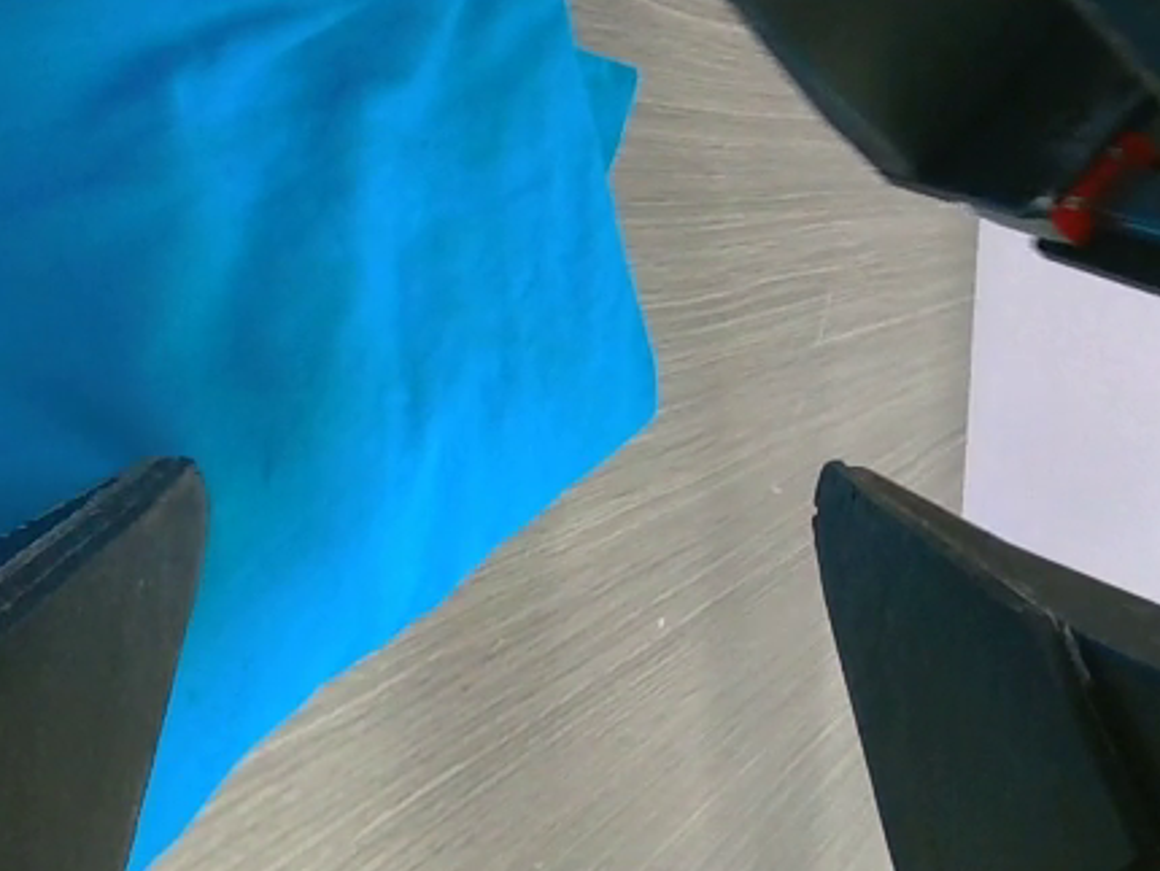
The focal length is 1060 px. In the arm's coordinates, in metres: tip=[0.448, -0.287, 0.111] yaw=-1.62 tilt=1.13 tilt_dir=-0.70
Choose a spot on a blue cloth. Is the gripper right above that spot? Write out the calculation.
Blue cloth: pixel (136, 103)
Where the gripper would land: (226, 441)
Offset right in the image ≈ -0.013 m
Offset up in the image ≈ 0.058 m
Image right, in the arm's axes = (cos(yaw), sin(yaw)) = (cos(-1.62), sin(-1.62)) = (-0.049, -0.999)
Image up, in the arm's axes = (-sin(yaw), cos(yaw)) = (0.999, -0.049)
Move = offset right × image right + offset up × image up = -0.013 × (-0.049, -0.999) + 0.058 × (0.999, -0.049) = (0.059, 0.010) m
Goal = tip + move = (0.448, -0.287) + (0.059, 0.010) = (0.507, -0.277) m
Distance to move = √(0.059² + 0.010²) = 0.060 m
Lined up (within 0.02 m)? 0.060 ≥ 0.02, so no
